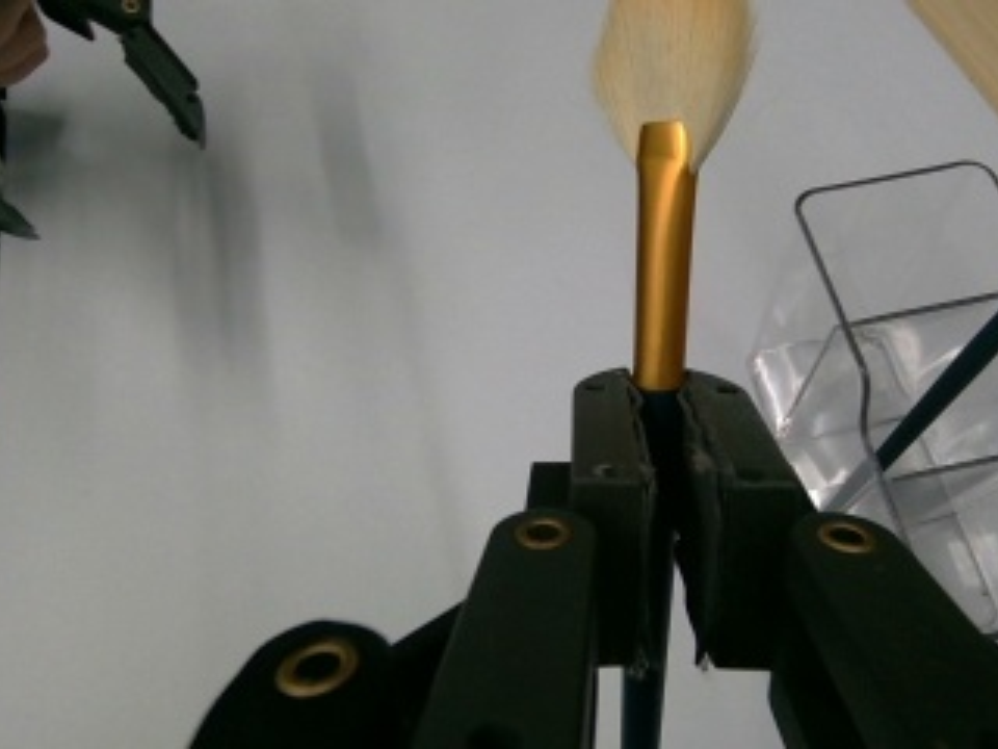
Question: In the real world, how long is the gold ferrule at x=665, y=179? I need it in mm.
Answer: 36

